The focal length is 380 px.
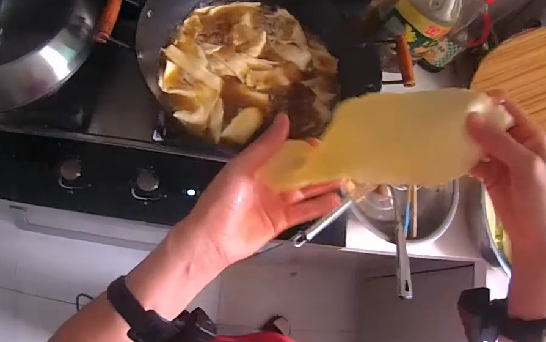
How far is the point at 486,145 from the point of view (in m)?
0.263

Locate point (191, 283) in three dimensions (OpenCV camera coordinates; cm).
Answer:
(-7.1, 9.8, 31.4)

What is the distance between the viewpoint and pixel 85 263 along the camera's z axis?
1.259 metres

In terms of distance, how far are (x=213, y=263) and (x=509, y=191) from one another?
10.17 inches

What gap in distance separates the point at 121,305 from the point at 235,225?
0.409 ft

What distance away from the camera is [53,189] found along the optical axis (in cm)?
59.9

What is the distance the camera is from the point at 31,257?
115.7cm

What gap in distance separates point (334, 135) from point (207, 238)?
144 millimetres

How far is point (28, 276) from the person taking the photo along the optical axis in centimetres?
116.9

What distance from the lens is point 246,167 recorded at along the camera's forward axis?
1.040 ft

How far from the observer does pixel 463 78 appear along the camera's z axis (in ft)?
3.096

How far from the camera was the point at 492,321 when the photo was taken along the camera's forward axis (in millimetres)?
290

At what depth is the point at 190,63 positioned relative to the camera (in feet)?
2.023

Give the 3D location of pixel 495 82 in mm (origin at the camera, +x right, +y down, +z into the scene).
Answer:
(532, -216, 769)

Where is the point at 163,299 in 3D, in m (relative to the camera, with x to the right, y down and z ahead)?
(-0.094, 0.111, 0.303)

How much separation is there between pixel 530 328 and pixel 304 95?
514 mm
